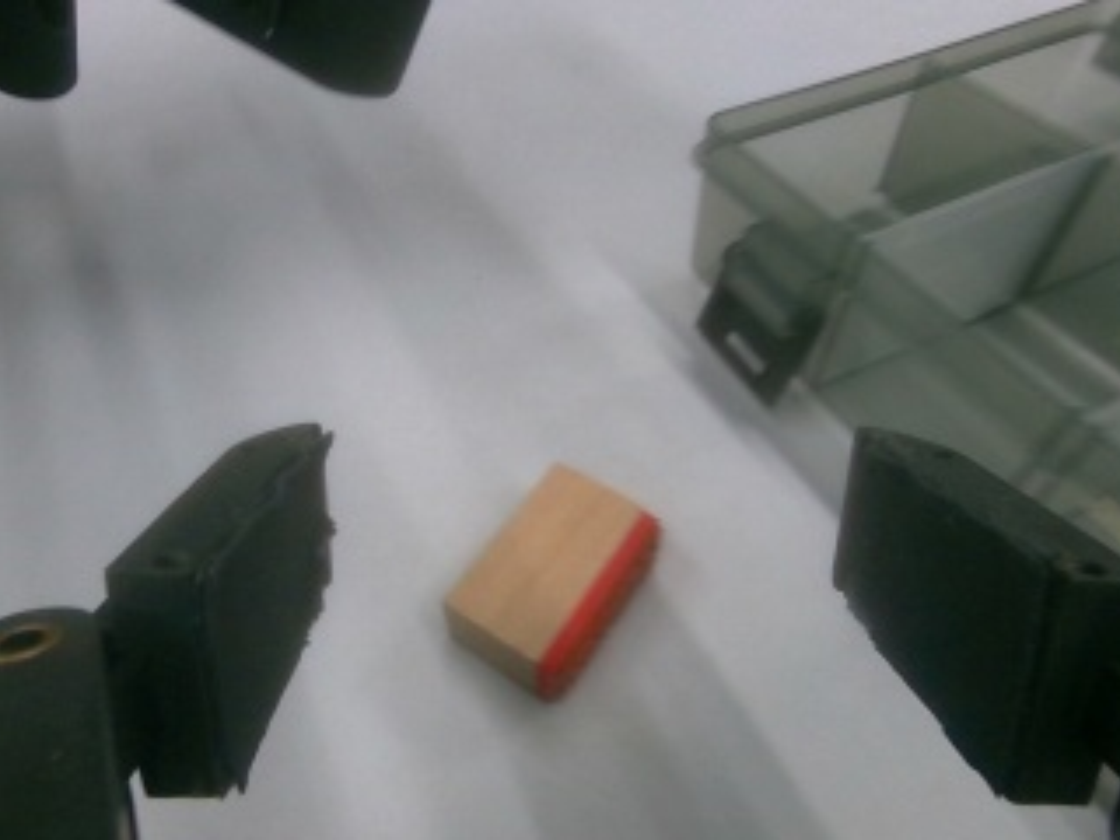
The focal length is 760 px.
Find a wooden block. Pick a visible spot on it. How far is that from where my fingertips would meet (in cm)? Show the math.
Where the fingertips would meet: pixel (573, 479), depth ≈ 11.2 cm
Wooden block: pixel (533, 603), depth ≈ 12.7 cm
Ahead = object depth - fingertip depth = 12.7 - 11.2 = 1.5 cm
Right of the fingertips ≈ -0.5 cm
Down from the fingertips ≈ 2.2 cm
Total distance = sqrt(ahead^2 + right^2 + down^2) = sqrt(1.5^2 + (-0.5)^2 + 2.2^2) = 2.7 cm
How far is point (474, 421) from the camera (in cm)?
17.2
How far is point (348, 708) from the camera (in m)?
0.133
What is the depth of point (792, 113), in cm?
17.3
